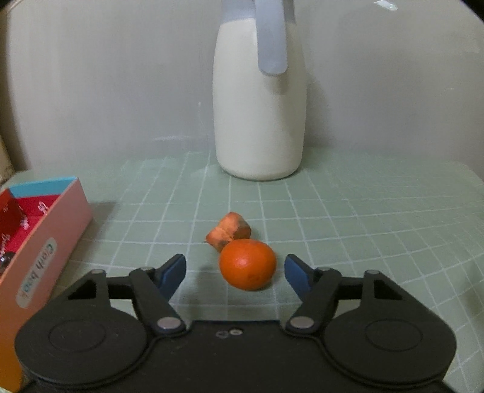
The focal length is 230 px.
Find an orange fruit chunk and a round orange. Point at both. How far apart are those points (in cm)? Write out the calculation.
Orange fruit chunk: at (229, 233), depth ≈ 17.7 cm
Round orange: at (247, 264), depth ≈ 14.7 cm
Offset in the image plane ≈ 2.1 cm
Depth offset = 17.7 - 14.7 = 3.0 cm
Straight-line distance = sqrt(offset in the image plane^2 + depth offset^2) = sqrt(2.1^2 + 3.0^2) = 3.7 cm
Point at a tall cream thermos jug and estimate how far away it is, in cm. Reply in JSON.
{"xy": [260, 100], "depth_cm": 23.5}
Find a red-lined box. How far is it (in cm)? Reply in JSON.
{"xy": [45, 242], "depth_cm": 14.8}
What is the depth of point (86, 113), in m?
0.38
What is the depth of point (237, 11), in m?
0.19
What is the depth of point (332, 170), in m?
0.33
